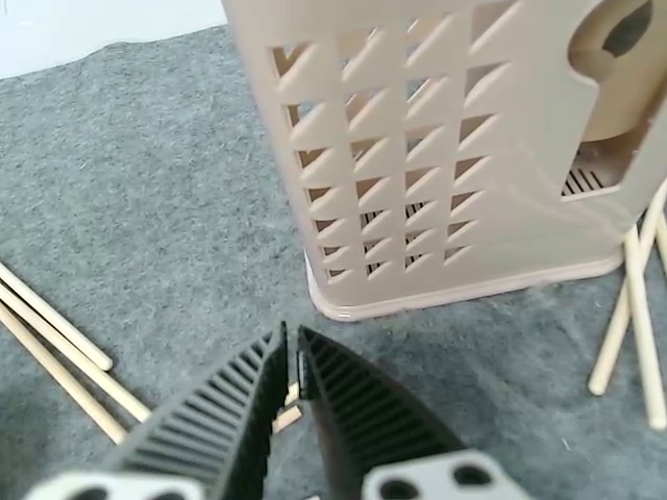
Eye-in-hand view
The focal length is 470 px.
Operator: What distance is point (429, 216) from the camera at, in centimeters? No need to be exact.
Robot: Roughly 16 cm.
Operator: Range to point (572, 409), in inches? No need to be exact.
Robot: Roughly 7 in.
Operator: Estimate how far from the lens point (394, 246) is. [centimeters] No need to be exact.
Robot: Roughly 17 cm.
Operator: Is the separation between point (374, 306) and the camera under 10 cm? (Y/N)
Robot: N.
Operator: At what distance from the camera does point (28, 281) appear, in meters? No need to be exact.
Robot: Roughly 0.24 m.
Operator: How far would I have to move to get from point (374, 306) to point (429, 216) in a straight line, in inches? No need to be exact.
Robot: Roughly 2 in.
